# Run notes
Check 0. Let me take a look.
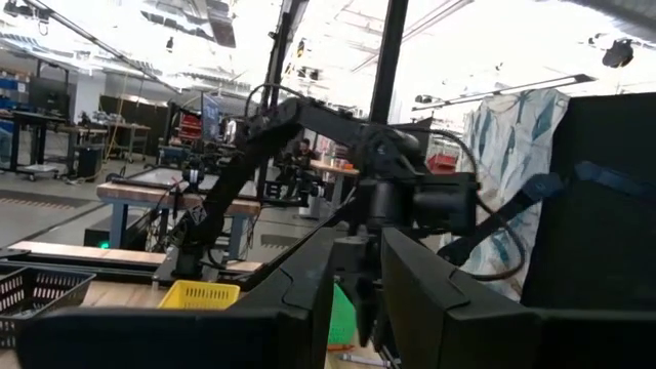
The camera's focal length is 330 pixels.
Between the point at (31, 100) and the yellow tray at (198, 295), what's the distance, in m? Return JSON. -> {"value_m": 6.00}
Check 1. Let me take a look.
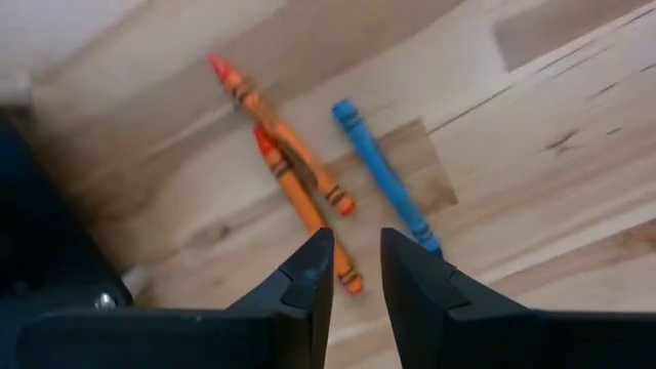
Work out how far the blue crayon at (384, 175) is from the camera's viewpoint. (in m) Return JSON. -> {"value_m": 0.15}
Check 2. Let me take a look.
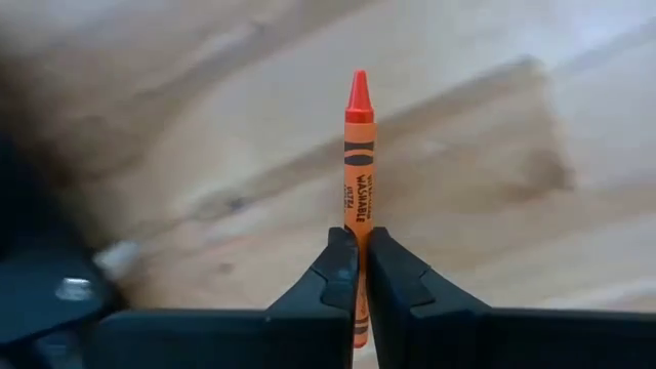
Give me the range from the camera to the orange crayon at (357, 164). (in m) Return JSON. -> {"value_m": 0.09}
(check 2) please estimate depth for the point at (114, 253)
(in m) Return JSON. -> {"value_m": 0.13}
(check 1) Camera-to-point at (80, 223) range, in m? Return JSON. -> {"value_m": 0.16}
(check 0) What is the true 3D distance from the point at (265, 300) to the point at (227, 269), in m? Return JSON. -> {"value_m": 0.78}
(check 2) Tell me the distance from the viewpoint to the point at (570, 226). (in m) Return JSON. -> {"value_m": 0.11}
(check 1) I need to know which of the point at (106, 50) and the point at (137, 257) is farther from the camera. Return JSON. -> {"value": "point at (137, 257)"}
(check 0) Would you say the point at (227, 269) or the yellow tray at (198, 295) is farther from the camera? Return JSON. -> {"value": "point at (227, 269)"}
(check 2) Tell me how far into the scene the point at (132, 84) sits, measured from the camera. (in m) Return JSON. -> {"value_m": 0.11}
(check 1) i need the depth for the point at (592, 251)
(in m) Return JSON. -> {"value_m": 0.15}
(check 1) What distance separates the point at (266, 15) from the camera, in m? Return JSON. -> {"value_m": 0.14}
